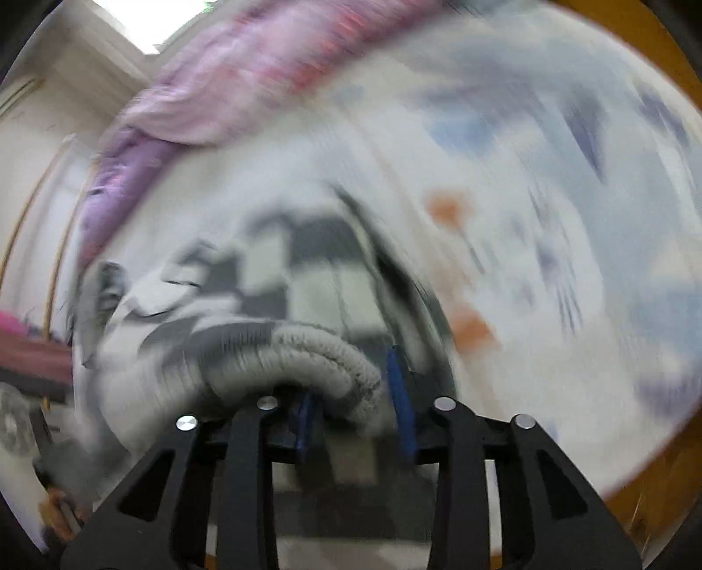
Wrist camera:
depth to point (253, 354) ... 0.085 m
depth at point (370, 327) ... 0.166 m
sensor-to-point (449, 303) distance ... 0.219 m
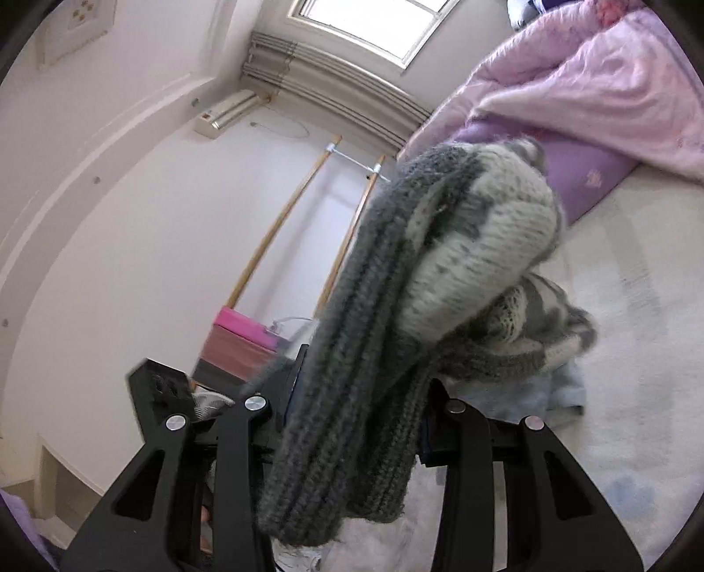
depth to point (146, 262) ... 1.443 m
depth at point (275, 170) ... 2.241 m
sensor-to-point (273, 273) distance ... 1.867 m
